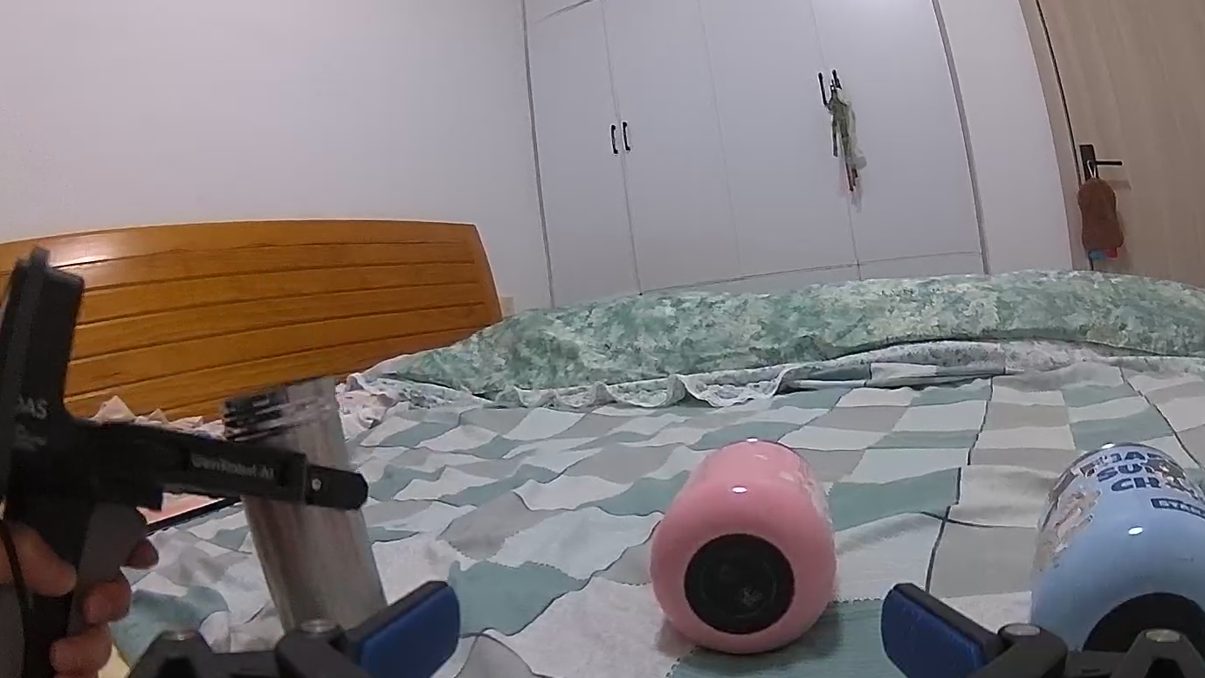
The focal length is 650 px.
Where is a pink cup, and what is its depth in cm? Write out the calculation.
Location: (747, 547)
Edge pixels: (649, 558), (832, 537)
Apparent size = sqrt((832 - 649)^2 + (558 - 537)^2) = 184 px
Real size: about 7.8 cm
Distance from the camera = focal length * real size / apparent size = 650 * 7.8 / 184 = 27.6 cm
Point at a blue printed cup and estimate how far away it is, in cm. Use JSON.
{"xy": [1139, 564], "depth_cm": 14.8}
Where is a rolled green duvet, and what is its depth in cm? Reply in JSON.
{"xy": [847, 320], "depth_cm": 101.7}
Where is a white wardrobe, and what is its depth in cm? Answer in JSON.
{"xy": [742, 93], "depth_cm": 213.7}
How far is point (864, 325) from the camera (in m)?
0.993
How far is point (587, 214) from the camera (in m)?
2.546
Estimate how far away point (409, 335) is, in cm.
189.5
